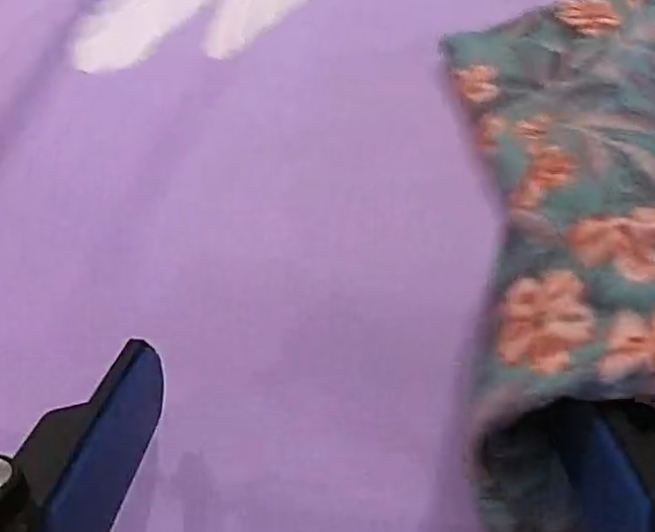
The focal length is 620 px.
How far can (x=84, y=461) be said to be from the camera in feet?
0.27

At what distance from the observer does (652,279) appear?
0.332ft

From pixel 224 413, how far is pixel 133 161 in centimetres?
9.9

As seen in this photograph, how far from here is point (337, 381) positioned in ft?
0.45

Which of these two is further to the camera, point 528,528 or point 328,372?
point 328,372

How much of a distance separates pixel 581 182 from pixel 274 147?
9.3 centimetres

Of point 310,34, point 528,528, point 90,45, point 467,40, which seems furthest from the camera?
point 90,45

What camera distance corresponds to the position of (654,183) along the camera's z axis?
0.412 feet

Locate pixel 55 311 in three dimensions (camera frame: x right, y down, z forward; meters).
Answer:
(-0.077, 0.015, 0.165)

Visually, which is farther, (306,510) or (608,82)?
(608,82)

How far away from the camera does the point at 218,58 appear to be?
0.22 meters

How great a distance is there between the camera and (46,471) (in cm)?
7.9

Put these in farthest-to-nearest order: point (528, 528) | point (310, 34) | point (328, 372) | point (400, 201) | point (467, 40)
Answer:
point (310, 34)
point (467, 40)
point (400, 201)
point (328, 372)
point (528, 528)

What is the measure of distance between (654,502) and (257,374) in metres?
0.09

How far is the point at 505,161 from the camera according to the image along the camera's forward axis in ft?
0.49

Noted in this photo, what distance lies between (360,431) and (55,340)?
0.09 metres

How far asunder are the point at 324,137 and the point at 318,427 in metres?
0.09

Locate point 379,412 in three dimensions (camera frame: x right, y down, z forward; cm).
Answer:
(1.1, 3.2, 13.1)

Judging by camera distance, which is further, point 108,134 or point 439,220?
point 108,134

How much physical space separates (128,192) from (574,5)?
0.16 meters

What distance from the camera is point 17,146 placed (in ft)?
0.71

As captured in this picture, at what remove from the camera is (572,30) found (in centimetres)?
17.8

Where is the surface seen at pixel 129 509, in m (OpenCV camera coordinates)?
(-0.044, 0.055, 0.127)
